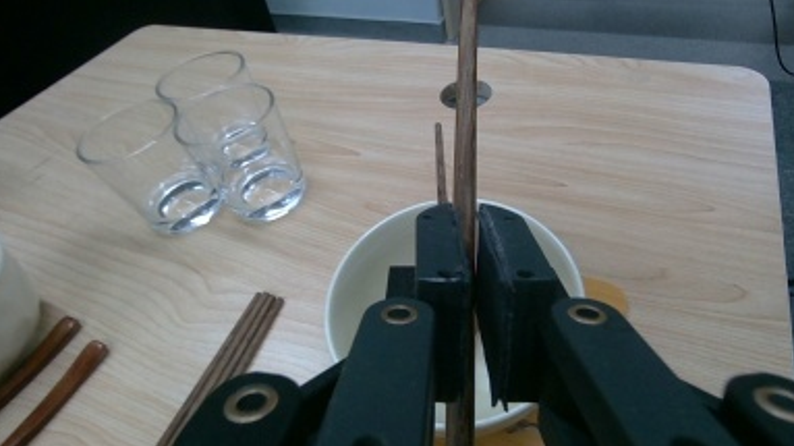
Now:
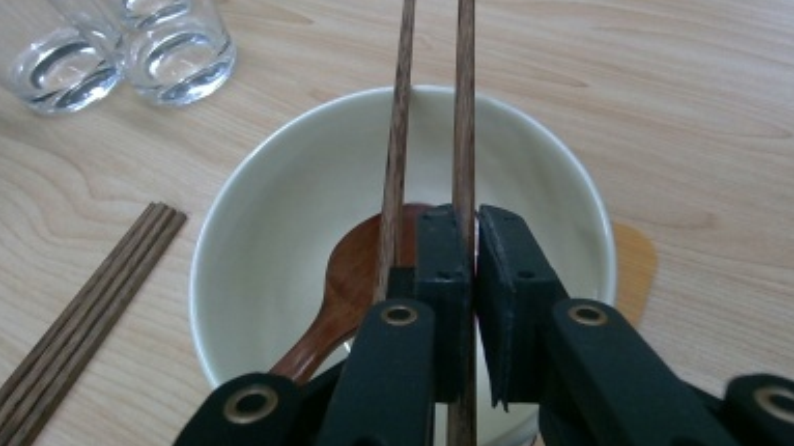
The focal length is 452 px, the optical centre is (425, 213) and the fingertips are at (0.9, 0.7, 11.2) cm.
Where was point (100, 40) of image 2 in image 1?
[211, 174]
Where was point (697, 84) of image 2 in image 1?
[643, 177]
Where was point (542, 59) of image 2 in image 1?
[530, 168]
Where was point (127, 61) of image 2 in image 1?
[229, 190]
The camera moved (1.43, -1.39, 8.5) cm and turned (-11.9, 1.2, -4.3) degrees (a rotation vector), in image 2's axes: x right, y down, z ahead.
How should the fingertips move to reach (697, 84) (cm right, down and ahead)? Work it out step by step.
In image 1: (643, 177)
Lens distortion: small
Corrected for the turn = (643, 177) rotated by (11.9, -1.2, 4.3) degrees = (645, 97)
Disparity in x = 645 - 697 = -52 px
Pixels from centre = 645 - 425 = 220 px
Depth = (focal length * move right - pixels from centre * move ahead) / disparity = (452 * 1.43 - 220 * 8.5) / (-52) = (646.36 - 1870) / (-52) = -1223.64 / (-52) = 23.5 cm
Right of the camera ≈ 14.3 cm
Down from the camera ≈ -6.8 cm
From the fingertips = (right, down, depth) - fingertips = (14.3, -6.8, 23.5) - (0.9, 0.7, 11.2) = (13.4, -7.5, 12.3) cm
Would closing now pinch that exact spot? no
